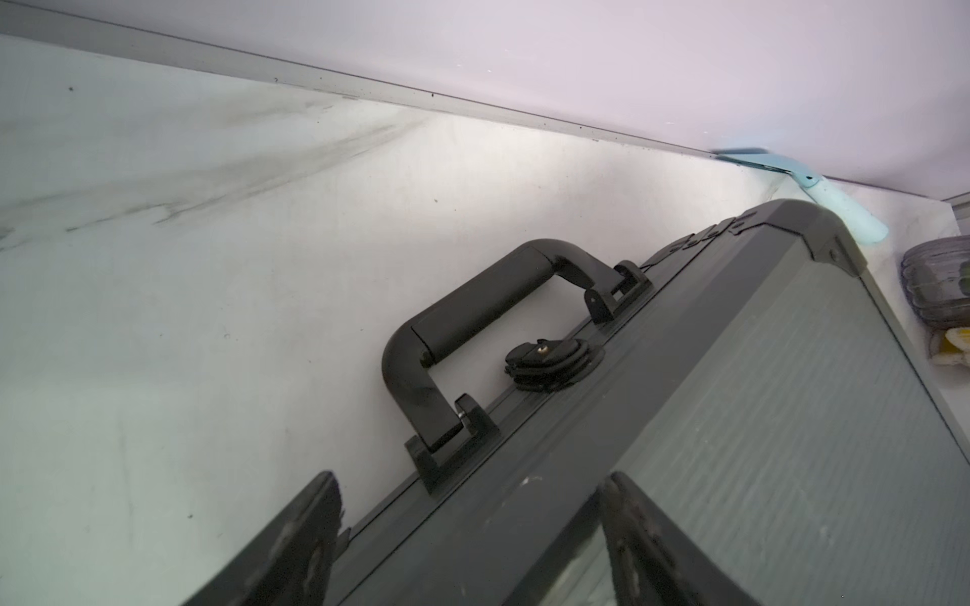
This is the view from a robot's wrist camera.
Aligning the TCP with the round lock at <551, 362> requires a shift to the right.
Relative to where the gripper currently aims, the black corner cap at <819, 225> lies six inches right and two inches up.
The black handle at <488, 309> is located four inches from the end effector's fingertips.
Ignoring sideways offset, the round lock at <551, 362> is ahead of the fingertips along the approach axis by two inches.
